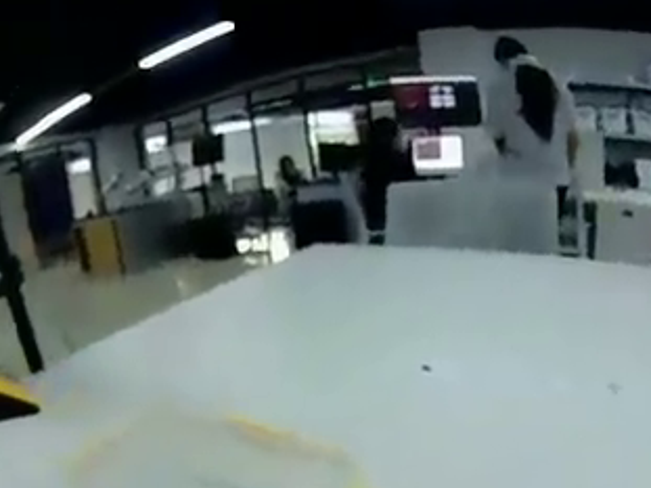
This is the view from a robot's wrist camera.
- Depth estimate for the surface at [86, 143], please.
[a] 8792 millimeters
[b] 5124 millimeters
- [b]
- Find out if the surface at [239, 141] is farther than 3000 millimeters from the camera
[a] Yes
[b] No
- [a]
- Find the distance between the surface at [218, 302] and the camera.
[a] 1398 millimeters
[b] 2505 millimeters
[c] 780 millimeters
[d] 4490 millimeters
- [c]
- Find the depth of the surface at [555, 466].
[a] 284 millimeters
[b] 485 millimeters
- [a]
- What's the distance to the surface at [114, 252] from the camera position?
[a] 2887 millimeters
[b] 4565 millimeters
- [b]
